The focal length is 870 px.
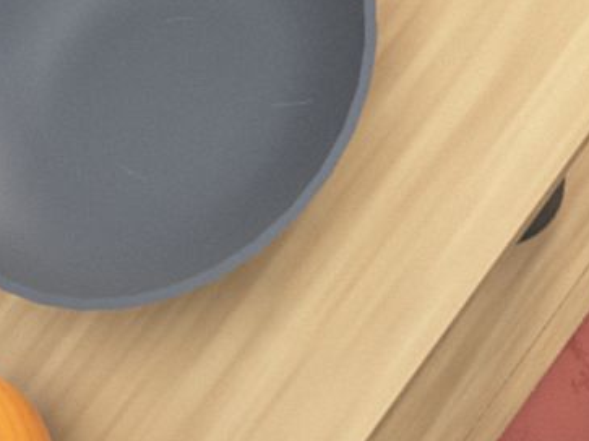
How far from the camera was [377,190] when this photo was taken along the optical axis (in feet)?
0.775

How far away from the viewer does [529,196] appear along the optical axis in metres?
0.225

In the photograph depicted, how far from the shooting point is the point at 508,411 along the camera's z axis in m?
0.647

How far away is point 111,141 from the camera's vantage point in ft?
0.845

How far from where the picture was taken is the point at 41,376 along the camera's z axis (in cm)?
24.9

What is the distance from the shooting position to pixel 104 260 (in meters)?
0.238
